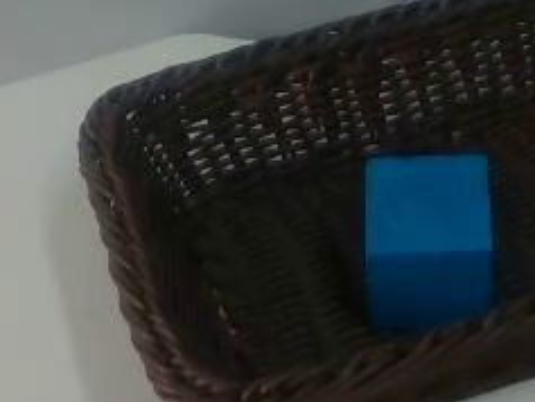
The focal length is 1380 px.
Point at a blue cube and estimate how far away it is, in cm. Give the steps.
Pixel: (430, 240)
Endpoints: (364, 242), (495, 242)
Apparent size = 495 - 364 = 131 px
Physical size ~ 5.0 cm
Depth = focal length * physical size / apparent size = 1380 * 5.0 / 131 = 52.7 cm
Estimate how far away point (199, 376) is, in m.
0.484
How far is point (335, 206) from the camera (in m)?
0.618
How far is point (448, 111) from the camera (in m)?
0.646
